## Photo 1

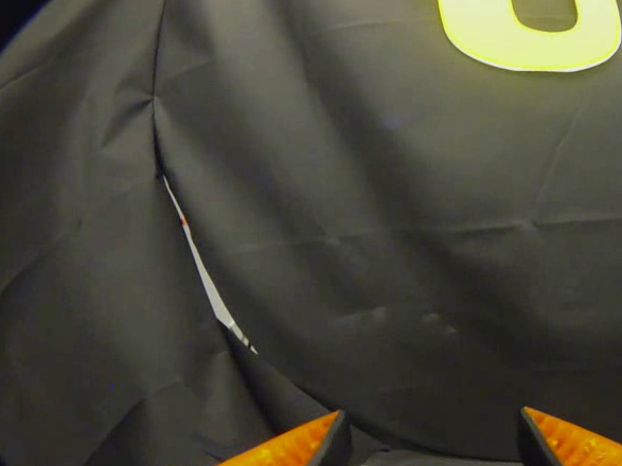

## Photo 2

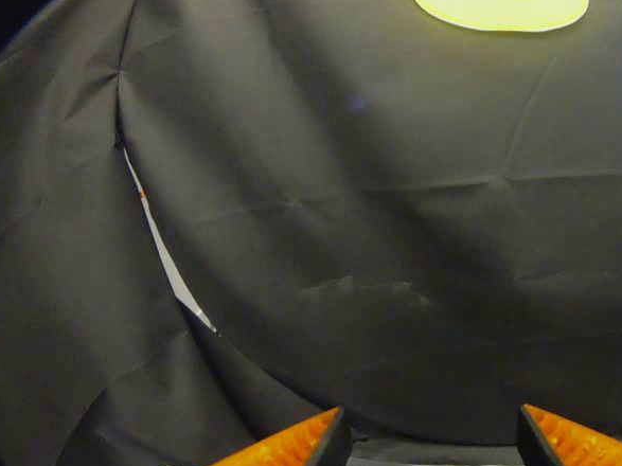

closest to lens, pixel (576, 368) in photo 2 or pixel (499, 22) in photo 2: Pixel (499, 22) in photo 2
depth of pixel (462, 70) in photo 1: 0.419 m
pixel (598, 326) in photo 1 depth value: 0.448 m
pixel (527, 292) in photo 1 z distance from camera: 0.492 m
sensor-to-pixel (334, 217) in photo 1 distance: 0.559 m
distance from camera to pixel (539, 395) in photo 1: 0.552 m
